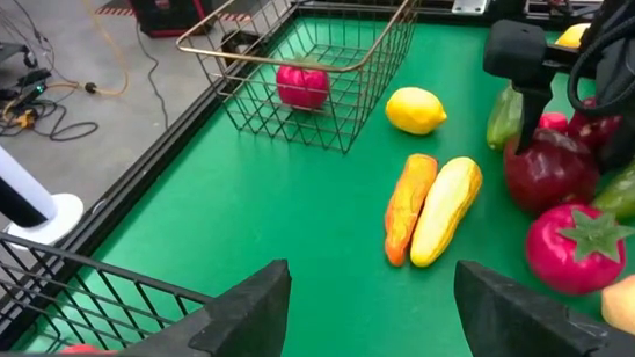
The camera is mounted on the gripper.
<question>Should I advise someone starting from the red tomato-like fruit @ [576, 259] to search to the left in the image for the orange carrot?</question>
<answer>yes</answer>
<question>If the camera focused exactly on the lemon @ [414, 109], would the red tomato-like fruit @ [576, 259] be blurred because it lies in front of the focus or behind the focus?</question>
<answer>in front of the focus</answer>
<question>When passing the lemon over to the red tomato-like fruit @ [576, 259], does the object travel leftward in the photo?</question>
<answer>no</answer>
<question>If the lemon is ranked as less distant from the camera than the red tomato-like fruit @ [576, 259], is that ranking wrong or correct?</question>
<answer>wrong</answer>
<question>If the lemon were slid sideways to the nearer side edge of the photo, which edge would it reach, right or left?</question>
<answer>right</answer>
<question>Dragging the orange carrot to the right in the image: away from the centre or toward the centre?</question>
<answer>away from the centre</answer>
